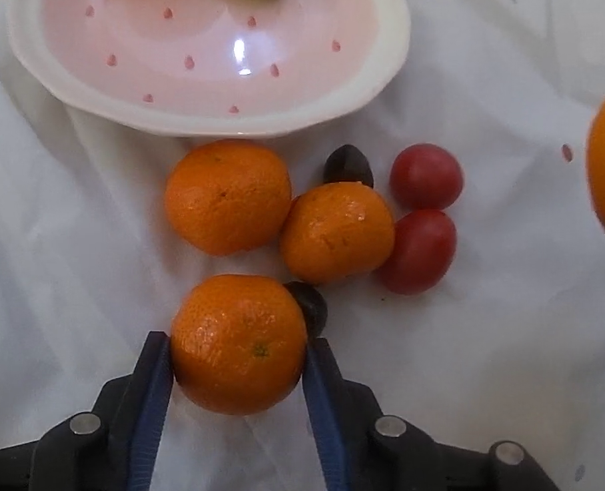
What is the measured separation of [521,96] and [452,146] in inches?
2.94

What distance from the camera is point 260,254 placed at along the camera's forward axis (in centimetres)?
15.5

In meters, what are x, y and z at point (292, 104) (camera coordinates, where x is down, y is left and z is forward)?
(-0.058, 0.003, 0.164)

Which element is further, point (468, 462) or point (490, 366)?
point (490, 366)

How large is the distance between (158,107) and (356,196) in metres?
0.084

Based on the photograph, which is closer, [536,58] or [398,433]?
[398,433]

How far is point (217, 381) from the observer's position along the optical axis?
0.347ft

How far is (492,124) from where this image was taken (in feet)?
0.649

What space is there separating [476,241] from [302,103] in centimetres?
10.2

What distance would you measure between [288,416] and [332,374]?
0.053 metres

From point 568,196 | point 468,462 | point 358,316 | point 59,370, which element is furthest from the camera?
point 568,196

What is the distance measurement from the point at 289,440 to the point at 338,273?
64mm

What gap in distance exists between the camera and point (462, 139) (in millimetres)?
193

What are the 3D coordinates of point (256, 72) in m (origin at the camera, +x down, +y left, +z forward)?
(-0.081, 0.019, 0.179)

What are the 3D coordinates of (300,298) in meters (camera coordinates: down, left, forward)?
(0.019, 0.001, 0.148)

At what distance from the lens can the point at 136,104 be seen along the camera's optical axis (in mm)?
144

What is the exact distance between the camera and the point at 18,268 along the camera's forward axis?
0.402 feet

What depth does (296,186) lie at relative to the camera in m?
0.169

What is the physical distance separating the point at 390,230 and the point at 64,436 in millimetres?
124

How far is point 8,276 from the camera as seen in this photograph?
0.120m

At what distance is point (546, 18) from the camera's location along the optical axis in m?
0.243

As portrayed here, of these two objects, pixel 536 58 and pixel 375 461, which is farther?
pixel 536 58

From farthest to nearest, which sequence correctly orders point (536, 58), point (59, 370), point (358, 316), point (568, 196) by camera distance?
point (536, 58) → point (568, 196) → point (358, 316) → point (59, 370)
